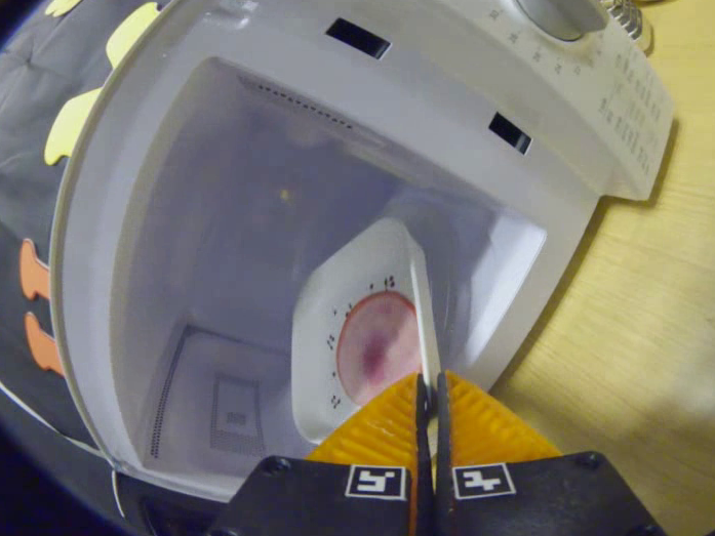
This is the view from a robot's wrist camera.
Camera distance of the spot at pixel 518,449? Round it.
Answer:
7 cm
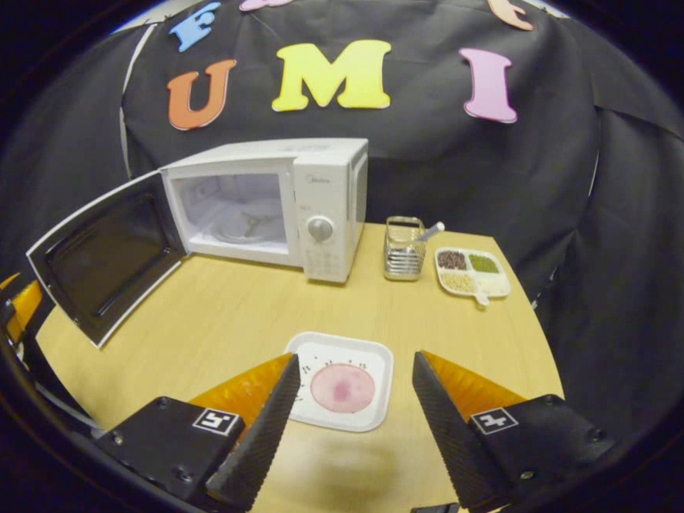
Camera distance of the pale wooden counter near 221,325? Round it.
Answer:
37 cm
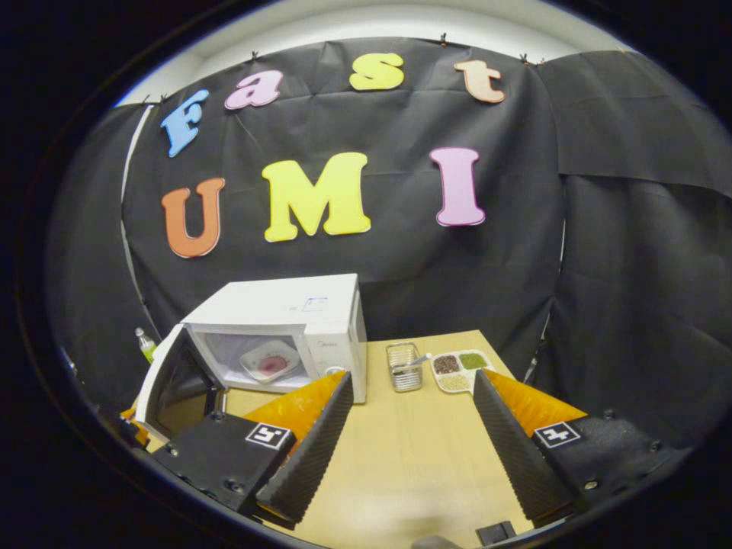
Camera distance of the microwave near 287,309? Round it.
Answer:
52 cm
